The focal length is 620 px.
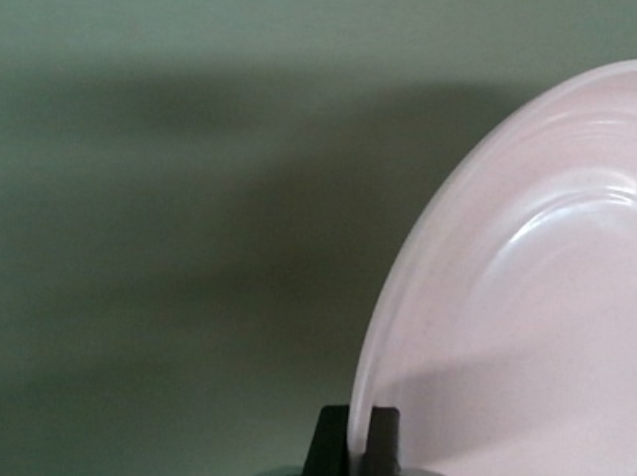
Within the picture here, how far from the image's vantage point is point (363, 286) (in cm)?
33.9

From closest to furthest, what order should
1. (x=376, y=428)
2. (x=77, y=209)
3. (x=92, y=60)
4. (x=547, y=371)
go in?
(x=376, y=428), (x=547, y=371), (x=92, y=60), (x=77, y=209)

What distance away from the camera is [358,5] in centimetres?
28.8

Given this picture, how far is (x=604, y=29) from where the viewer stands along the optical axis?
313mm

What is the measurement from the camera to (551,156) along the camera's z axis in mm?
163

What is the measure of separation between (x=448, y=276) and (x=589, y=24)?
223mm

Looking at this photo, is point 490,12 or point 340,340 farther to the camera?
point 340,340

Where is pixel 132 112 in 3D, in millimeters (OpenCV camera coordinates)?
(-82, -56, 287)

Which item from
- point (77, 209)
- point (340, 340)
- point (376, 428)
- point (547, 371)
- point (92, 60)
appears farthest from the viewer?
point (340, 340)

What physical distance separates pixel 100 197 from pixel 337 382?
0.160 metres

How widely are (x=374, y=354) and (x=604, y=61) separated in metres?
0.254

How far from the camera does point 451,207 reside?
156mm

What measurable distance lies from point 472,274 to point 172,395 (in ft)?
0.726

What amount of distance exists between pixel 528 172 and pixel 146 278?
209 mm

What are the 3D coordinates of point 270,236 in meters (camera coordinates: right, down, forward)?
(-0.023, -0.001, 0.319)

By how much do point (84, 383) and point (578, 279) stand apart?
0.251 m

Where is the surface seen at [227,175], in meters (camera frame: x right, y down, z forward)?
(-0.043, -0.030, 0.304)

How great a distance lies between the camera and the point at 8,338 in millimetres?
313

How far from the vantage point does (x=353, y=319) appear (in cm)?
34.4

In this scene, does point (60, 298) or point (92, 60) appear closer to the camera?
point (92, 60)

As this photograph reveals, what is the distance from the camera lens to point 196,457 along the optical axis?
355 mm

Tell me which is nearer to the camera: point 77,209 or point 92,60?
point 92,60

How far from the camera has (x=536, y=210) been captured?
0.167m
